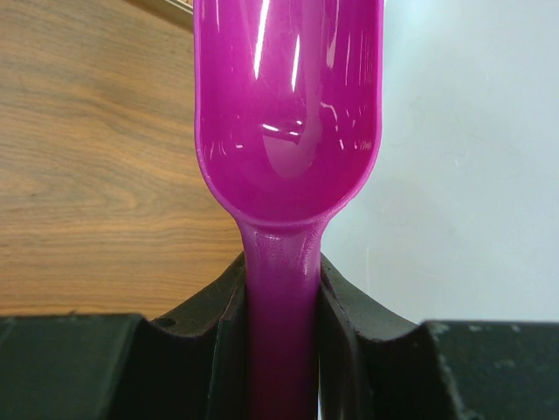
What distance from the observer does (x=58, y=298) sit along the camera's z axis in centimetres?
34.5

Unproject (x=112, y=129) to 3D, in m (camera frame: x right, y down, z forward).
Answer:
(-0.162, -0.079, 0.316)

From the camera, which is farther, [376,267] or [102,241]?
[376,267]

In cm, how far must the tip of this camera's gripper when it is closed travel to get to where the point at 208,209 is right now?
25.9

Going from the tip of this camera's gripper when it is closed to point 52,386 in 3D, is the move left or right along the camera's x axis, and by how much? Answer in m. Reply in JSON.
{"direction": "left", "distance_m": 0.019}

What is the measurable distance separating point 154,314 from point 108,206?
144 millimetres

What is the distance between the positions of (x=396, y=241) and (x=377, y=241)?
0.088ft

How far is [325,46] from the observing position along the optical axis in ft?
0.386

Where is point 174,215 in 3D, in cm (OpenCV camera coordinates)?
(-12.2, 0.0, 37.5)

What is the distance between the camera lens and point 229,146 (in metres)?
0.119

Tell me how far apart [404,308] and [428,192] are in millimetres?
127

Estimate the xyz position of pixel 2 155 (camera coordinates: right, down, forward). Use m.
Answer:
(-0.237, -0.050, 0.283)

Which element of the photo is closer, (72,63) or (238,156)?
(238,156)

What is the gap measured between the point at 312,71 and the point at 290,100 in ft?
0.041

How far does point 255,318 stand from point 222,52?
0.287 feet

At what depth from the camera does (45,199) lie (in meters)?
0.309

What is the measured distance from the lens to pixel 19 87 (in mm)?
274

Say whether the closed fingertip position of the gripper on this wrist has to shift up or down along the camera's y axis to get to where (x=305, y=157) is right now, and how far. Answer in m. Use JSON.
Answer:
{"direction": "up", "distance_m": 0.038}

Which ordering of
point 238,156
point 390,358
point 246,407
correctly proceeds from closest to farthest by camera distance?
1. point 390,358
2. point 246,407
3. point 238,156

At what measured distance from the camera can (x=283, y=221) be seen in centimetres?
9.9

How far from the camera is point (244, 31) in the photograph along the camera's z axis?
0.119 meters

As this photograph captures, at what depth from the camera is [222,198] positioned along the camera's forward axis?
104 mm

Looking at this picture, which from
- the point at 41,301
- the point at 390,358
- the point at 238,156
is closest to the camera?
the point at 390,358

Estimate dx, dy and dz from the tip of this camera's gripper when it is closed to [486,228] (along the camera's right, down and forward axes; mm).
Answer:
(184, -6, 162)

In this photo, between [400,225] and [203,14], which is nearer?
[203,14]

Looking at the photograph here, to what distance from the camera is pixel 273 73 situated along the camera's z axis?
0.122 meters

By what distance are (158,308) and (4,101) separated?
25.1 centimetres
